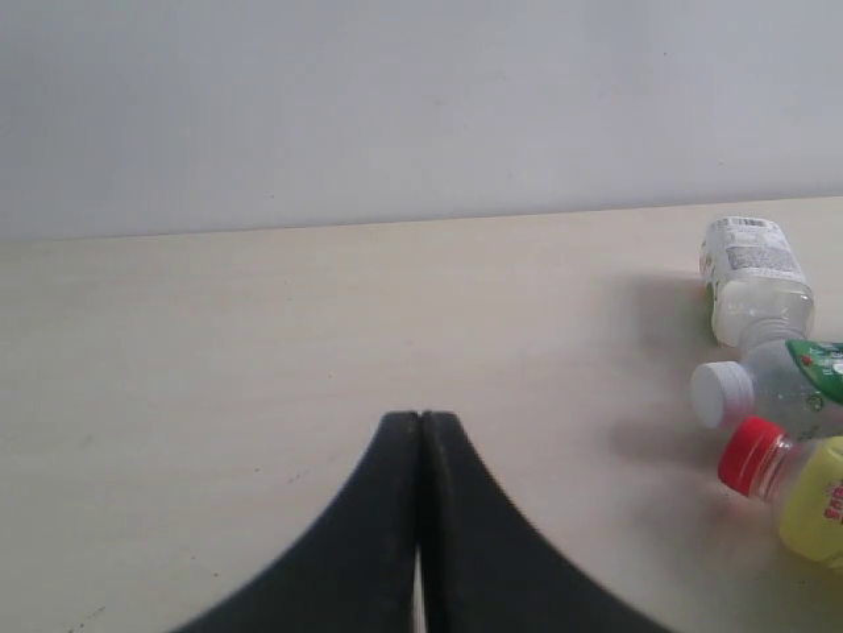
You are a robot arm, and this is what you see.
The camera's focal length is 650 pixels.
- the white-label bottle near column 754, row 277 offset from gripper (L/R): 239 mm to the right.
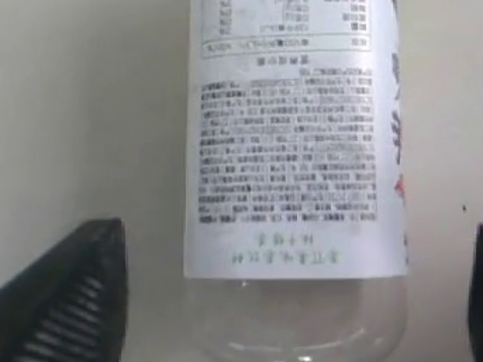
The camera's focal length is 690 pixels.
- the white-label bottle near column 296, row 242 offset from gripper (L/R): 2 mm to the left.
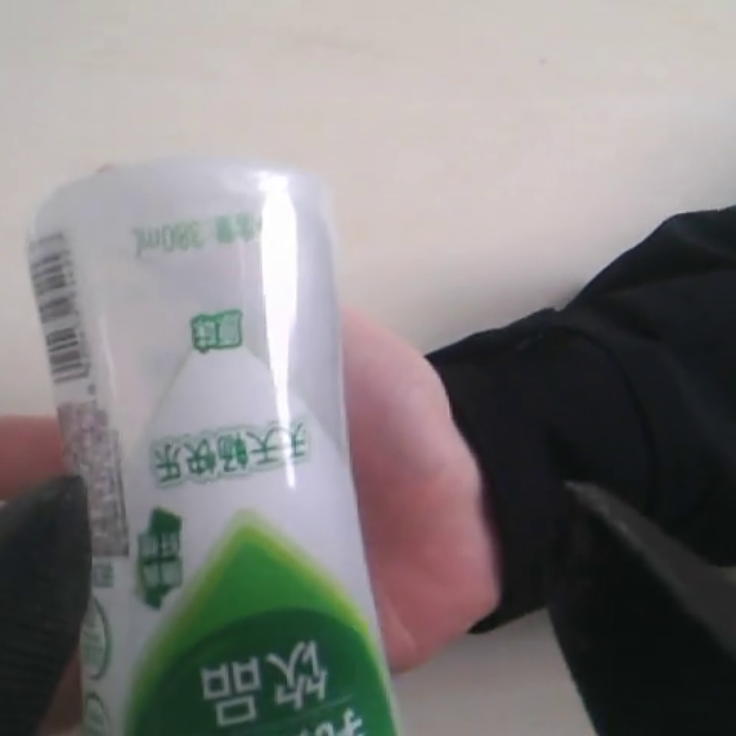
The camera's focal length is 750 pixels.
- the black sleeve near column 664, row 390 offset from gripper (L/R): 91 mm to the right.
